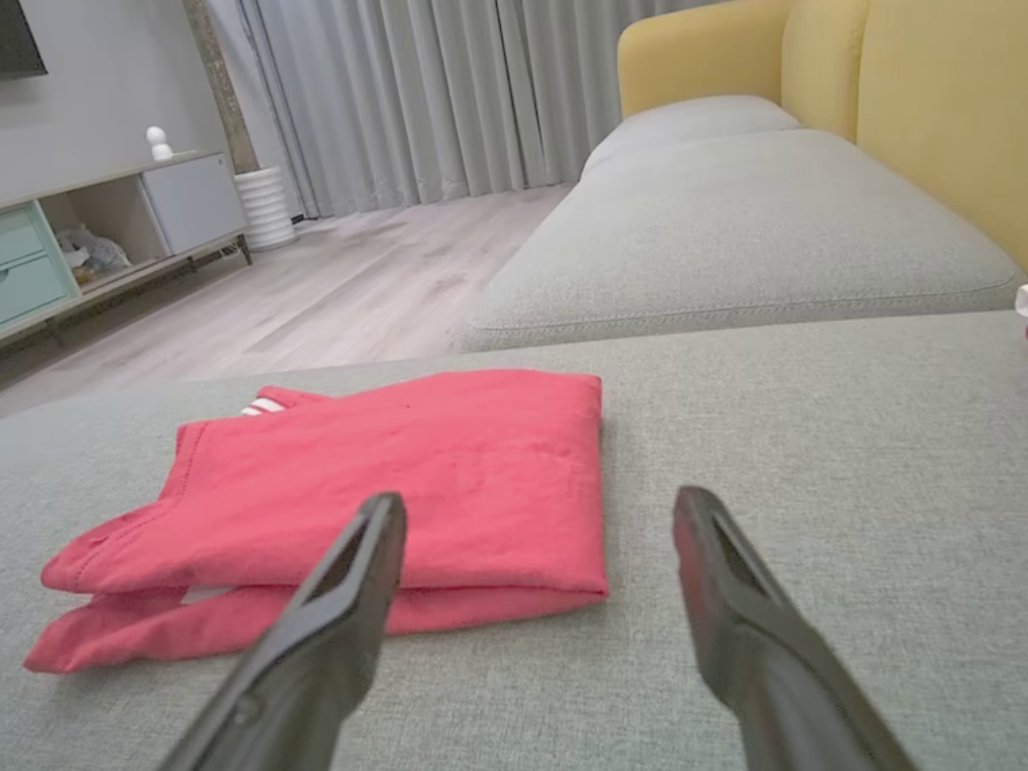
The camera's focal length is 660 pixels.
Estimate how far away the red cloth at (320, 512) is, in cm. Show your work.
True size ≈ 21.5 cm
Endpoints: (73, 540), (600, 481)
Size in the image = √((600 − 73)² + (540 − 481)²) = 530 px
Depth = focal length × true size / size in the image = 660 × 21.5 / 530 = 26.8 cm
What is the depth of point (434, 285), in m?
2.15
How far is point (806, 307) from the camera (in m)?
0.58
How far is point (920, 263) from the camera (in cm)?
58.0
